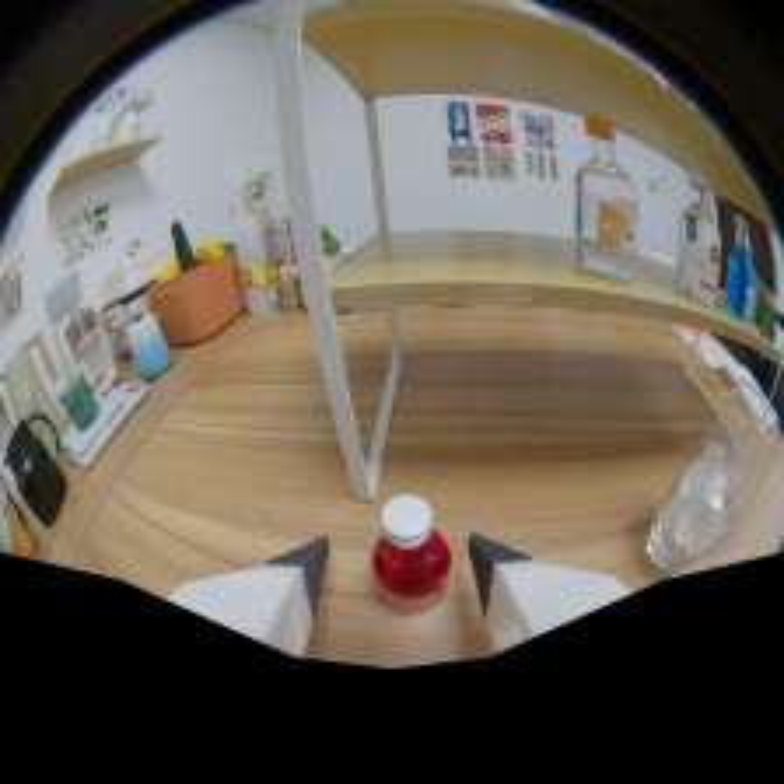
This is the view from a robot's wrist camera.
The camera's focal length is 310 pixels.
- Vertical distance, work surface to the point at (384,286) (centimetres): 15.7
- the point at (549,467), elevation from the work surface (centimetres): 0.0
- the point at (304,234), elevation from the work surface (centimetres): 18.4
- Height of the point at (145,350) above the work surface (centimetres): 5.7
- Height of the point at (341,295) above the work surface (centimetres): 15.4
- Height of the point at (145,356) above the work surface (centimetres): 4.6
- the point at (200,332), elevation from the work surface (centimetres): 2.6
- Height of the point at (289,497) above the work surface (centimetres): 0.0
